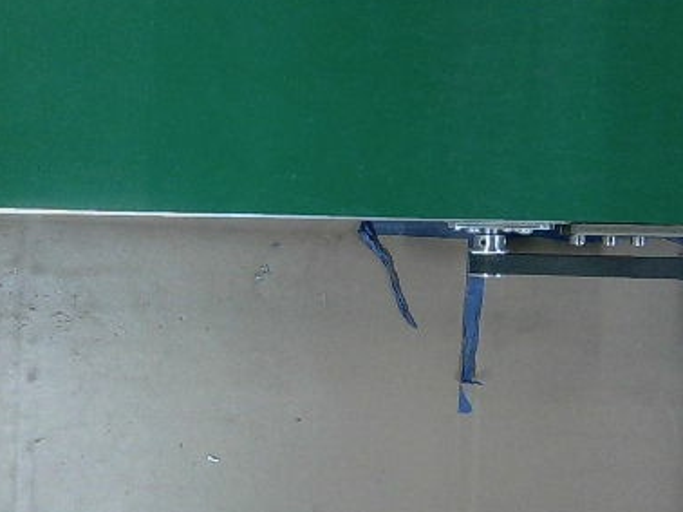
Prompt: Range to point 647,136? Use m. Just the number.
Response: 0.387

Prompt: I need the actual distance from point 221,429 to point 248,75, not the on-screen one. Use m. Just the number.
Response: 0.199

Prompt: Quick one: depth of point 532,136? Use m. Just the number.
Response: 0.388

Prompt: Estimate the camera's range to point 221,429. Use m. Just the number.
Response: 0.470

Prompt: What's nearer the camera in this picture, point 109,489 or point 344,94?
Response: point 344,94

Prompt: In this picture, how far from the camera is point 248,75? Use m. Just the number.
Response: 0.392

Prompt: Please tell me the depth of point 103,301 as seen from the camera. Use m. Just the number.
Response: 0.470

